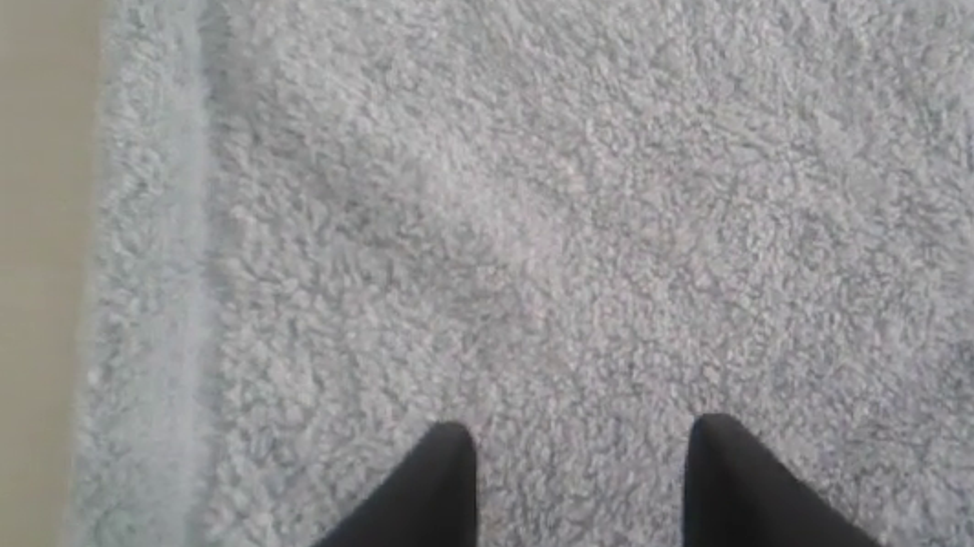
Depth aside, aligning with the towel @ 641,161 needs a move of 1 cm to the right and 3 cm up.
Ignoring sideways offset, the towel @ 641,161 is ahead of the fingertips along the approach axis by 8 cm.
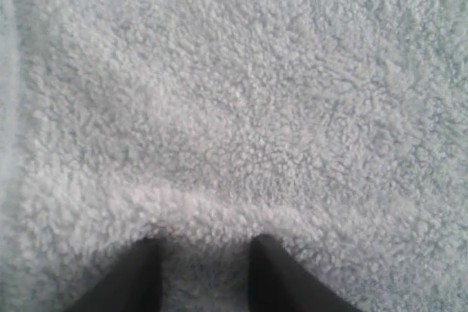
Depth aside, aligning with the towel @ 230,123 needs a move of 1 cm to the right and 4 cm up.
